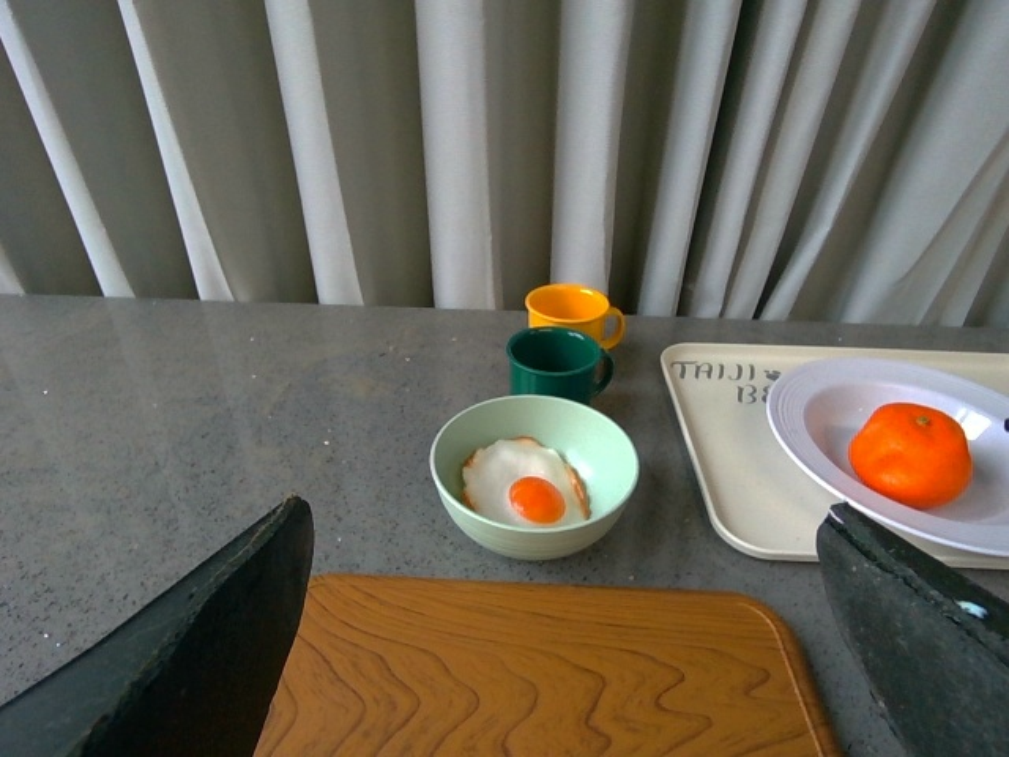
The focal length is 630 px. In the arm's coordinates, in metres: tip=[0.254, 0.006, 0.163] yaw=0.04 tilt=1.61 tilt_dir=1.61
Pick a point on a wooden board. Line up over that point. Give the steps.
Wooden board: at (404, 666)
Where the gripper would land: below the image
Error right in the image ≈ -0.053 m
Error up in the image ≈ 0.133 m
Image right, in the arm's axes = (cos(yaw), sin(yaw)) = (cos(0.04), sin(0.04)) = (0.999, 0.040)
Image up, in the arm's axes = (-sin(yaw), cos(yaw)) = (-0.040, 0.999)
Move = error right × image right + error up × image up = -0.053 × (0.999, 0.040) + 0.133 × (-0.040, 0.999) = (-0.058, 0.131) m
Goal = tip + move = (0.254, 0.006) + (-0.058, 0.131) = (0.196, 0.137) m
Length of the move = √((-0.058)² + 0.131²) = 0.143 m
Lined up before the move (within 0.02 m)? 0.143 ≥ 0.02, so no
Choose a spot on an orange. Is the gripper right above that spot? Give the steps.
Orange: at (908, 453)
Where the gripper would land: below the image
Error right in the image ≈ 0.261 m
Error up in the image ≈ 0.261 m
Image right, in the arm's axes = (cos(yaw), sin(yaw)) = (cos(0.04), sin(0.04)) = (0.999, 0.040)
Image up, in the arm's axes = (-sin(yaw), cos(yaw)) = (-0.040, 0.999)
Move = error right × image right + error up × image up = 0.261 × (0.999, 0.040) + 0.261 × (-0.040, 0.999) = (0.250, 0.271) m
Goal = tip + move = (0.254, 0.006) + (0.250, 0.271) = (0.504, 0.277) m
Length of the move = √(0.250² + 0.271²) = 0.369 m
Lined up (within 0.02 m)? 0.369 ≥ 0.02, so no
